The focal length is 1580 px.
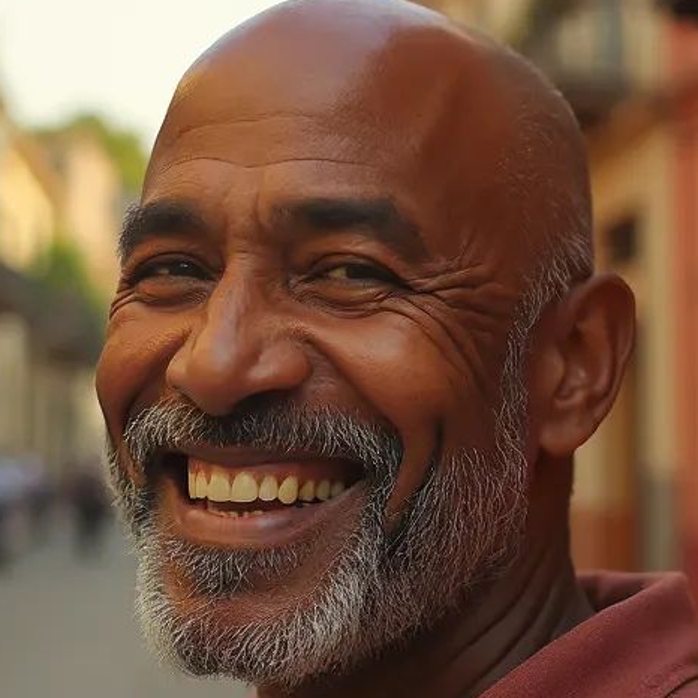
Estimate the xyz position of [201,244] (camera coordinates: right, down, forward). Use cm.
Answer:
(-14, -10, 150)

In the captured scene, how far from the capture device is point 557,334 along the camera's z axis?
5.06ft

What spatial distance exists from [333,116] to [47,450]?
47268mm

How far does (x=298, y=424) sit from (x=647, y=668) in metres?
0.36

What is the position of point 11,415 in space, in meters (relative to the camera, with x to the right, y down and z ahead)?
(-8.71, 1.72, 40.25)

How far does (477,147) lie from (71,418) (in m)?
54.4

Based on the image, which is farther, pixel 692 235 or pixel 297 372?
pixel 692 235

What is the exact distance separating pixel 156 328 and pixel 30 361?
4285 centimetres

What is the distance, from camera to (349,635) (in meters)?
1.42

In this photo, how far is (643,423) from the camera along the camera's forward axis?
15557 millimetres

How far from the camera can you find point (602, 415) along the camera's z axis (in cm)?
157

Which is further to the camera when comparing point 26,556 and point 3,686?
point 26,556

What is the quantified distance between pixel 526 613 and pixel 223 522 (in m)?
0.30

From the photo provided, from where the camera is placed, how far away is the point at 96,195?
2740 inches

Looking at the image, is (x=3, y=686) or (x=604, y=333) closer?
(x=604, y=333)

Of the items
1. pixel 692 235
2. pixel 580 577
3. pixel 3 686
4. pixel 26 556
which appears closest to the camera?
pixel 580 577

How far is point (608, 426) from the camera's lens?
16.4 meters

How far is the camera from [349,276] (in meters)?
1.46

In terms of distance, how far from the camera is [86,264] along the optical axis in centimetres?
5558

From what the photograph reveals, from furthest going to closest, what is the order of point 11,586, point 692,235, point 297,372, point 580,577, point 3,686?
point 11,586
point 692,235
point 3,686
point 580,577
point 297,372

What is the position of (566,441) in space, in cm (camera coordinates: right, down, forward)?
(21, 9, 153)

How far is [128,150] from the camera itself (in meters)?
76.6

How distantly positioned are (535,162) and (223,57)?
0.31 metres
